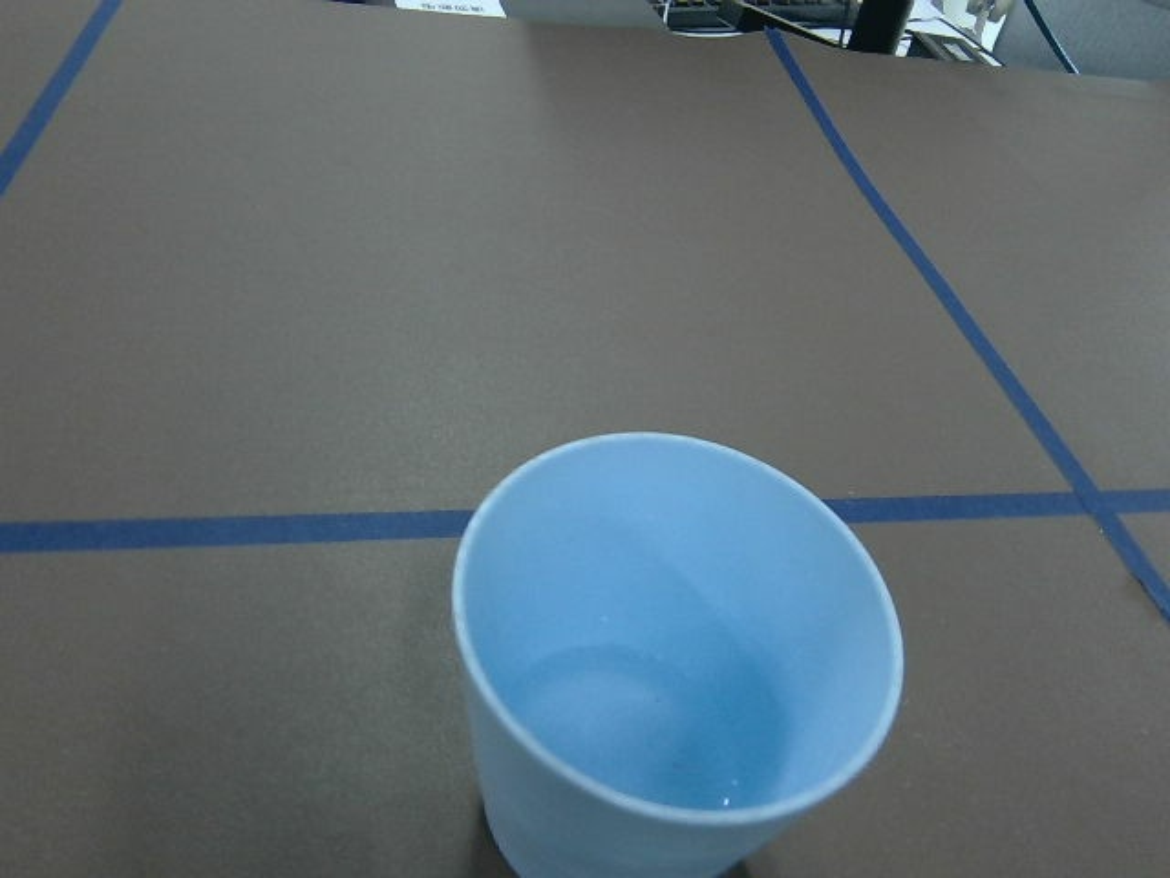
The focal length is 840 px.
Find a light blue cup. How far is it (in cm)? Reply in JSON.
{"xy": [680, 641], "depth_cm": 20.1}
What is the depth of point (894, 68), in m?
0.565
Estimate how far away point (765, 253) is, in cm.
38.1
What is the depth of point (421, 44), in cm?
47.8
